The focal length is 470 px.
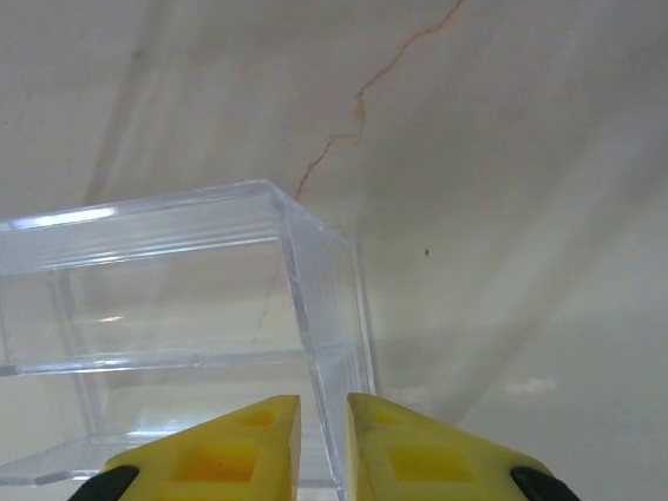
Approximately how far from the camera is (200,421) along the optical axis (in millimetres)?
160

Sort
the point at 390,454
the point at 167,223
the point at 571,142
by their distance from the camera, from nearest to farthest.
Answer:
1. the point at 390,454
2. the point at 571,142
3. the point at 167,223

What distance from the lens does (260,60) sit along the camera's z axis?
0.13 meters

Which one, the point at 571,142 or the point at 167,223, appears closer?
the point at 571,142

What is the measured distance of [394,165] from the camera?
0.13 meters

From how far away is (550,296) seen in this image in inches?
5.20

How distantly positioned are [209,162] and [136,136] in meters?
0.03

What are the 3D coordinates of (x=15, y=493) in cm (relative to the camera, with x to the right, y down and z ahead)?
(-13.0, 9.9, 18.3)

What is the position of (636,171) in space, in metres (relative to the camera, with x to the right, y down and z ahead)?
(0.079, -0.021, 0.122)

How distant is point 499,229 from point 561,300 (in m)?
0.03

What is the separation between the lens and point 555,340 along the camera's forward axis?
5.29 inches

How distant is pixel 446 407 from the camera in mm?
144

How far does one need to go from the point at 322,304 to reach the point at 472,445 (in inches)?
2.37

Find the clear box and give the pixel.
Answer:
(178,252)

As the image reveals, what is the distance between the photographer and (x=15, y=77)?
0.14 meters

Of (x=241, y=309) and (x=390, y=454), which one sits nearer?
(x=390, y=454)

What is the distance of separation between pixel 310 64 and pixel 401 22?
27mm

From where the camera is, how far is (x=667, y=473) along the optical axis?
0.14 meters
